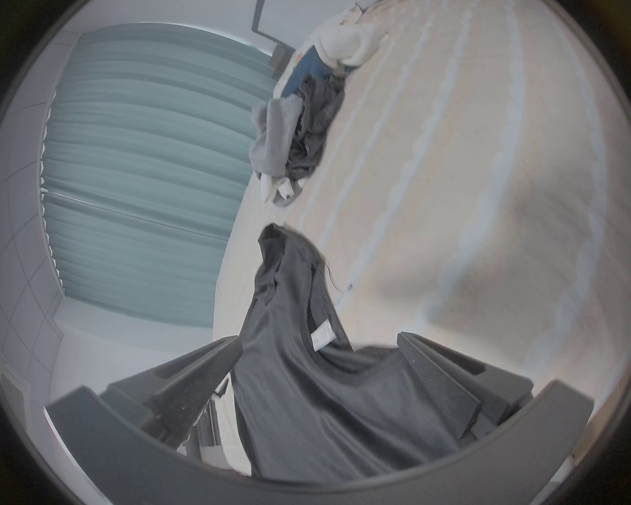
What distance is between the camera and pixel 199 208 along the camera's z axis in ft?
4.52

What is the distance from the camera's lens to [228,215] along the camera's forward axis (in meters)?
1.53

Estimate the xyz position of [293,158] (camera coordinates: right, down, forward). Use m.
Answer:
(-0.037, -0.164, 0.273)

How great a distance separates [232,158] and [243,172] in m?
0.15

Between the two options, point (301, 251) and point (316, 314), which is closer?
point (316, 314)

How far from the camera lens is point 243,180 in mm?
1398

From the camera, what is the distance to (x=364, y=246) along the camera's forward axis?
169 mm

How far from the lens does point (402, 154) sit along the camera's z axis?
0.480 feet

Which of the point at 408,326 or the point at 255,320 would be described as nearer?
the point at 408,326

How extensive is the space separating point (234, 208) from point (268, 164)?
146.6 centimetres

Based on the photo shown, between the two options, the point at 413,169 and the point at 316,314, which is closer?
the point at 413,169

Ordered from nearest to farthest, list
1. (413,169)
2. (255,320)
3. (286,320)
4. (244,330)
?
(413,169), (286,320), (255,320), (244,330)

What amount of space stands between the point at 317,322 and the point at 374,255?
4.22 inches

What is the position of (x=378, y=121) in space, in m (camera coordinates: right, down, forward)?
(0.083, -0.172, 0.182)

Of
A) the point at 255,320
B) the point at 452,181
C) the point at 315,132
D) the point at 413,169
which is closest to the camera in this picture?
the point at 452,181

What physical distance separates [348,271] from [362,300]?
3.6 centimetres

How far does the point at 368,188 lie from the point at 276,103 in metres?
0.25

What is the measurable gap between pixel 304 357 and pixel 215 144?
1.61 meters

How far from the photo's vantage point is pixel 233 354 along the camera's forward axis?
7.9 centimetres

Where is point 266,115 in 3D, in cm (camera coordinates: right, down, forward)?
(-9.1, -25.9, 26.1)

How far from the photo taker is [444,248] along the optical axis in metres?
0.10

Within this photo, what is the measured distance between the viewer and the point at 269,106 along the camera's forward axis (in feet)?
0.81

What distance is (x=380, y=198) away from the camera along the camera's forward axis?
16.2cm
